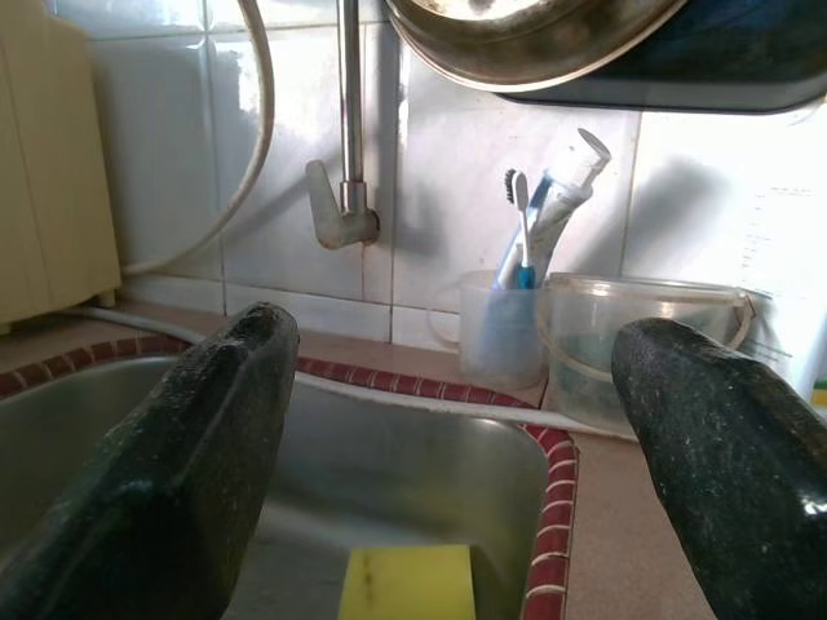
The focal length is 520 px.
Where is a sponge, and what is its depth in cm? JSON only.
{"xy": [392, 581], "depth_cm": 36.6}
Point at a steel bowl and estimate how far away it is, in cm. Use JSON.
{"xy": [500, 45], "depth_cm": 33.5}
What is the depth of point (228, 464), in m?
0.07
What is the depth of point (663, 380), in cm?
8.5
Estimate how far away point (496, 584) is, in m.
0.35
